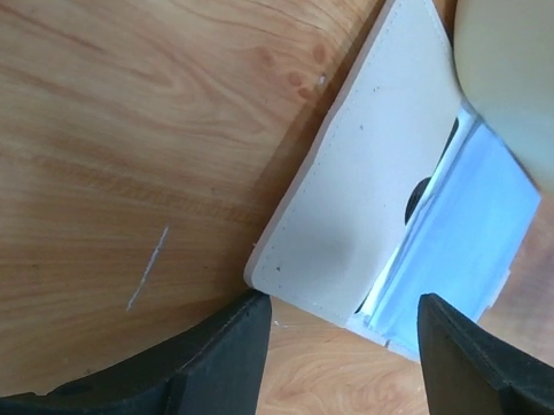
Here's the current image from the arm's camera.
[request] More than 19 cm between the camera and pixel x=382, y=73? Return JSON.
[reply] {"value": false}
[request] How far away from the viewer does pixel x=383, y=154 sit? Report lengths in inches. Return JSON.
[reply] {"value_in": 6.1}
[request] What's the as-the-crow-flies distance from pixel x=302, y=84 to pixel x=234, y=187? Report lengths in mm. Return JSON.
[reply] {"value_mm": 34}
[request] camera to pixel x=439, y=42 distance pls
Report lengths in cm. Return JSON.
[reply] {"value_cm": 16.0}
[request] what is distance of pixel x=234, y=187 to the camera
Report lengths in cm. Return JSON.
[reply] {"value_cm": 13.4}
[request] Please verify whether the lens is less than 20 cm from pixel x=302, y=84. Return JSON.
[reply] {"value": true}
